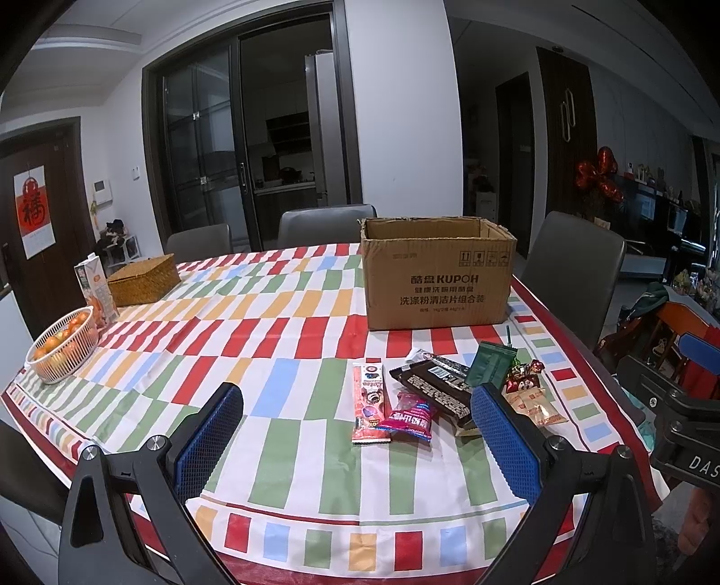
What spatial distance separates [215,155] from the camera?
151.9 centimetres

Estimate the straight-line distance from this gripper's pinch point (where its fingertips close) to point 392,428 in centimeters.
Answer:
14.9

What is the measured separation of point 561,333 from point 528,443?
43.6cm

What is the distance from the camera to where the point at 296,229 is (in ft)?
3.236

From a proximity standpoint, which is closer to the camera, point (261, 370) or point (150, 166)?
point (261, 370)

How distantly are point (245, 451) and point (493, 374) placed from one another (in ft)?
0.979

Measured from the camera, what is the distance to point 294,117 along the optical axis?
9.912 ft

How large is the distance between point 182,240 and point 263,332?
0.839 m

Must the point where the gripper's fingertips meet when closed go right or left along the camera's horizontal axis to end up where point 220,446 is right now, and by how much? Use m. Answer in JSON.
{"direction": "left", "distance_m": 0.049}

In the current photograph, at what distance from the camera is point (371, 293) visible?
409 millimetres

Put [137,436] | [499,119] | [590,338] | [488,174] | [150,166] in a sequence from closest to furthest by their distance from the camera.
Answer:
[137,436] < [590,338] < [150,166] < [499,119] < [488,174]

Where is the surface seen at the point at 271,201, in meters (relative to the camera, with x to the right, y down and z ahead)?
(-1.168, -1.438, 3.483)

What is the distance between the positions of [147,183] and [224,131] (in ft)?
2.428

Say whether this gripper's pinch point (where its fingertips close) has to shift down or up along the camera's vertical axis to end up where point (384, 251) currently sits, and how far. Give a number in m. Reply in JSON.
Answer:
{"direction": "up", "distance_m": 0.110}

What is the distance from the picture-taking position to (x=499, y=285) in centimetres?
38.7

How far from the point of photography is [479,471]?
0.215m

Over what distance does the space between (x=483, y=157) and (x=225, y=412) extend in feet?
14.031

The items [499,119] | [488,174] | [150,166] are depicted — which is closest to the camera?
[150,166]

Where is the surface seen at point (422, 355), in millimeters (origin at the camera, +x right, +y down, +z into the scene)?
(87, 66, 358)

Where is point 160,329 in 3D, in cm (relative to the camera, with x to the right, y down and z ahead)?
(-44.0, 5.2, 50.6)

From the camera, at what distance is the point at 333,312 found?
1.672ft

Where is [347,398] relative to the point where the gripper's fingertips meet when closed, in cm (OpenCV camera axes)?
(-1.1, 7.8, 19.4)

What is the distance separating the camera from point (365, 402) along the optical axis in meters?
0.305

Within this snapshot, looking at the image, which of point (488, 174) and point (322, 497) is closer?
point (322, 497)

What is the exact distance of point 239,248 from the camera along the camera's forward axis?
1.874 metres

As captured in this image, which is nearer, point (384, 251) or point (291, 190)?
point (384, 251)

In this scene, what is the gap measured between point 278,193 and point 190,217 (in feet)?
6.209
